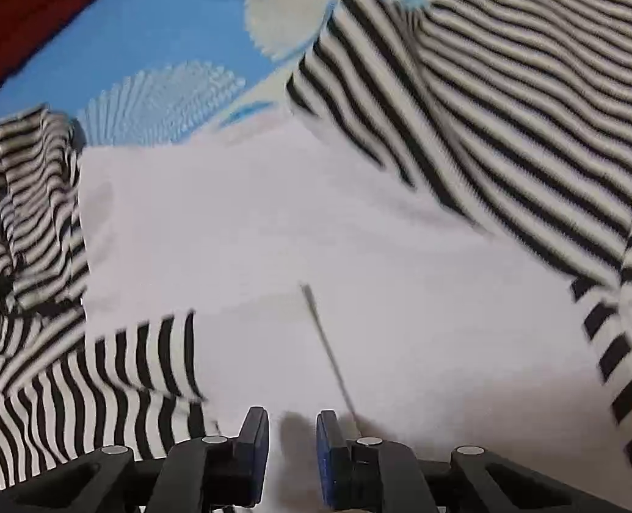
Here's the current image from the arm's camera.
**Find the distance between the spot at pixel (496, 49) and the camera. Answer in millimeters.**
243

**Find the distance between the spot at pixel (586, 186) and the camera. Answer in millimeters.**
187

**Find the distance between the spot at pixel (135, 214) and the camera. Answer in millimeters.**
272

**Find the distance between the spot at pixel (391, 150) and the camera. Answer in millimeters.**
216

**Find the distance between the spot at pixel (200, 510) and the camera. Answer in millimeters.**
64

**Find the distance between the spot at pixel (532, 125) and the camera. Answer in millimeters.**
210

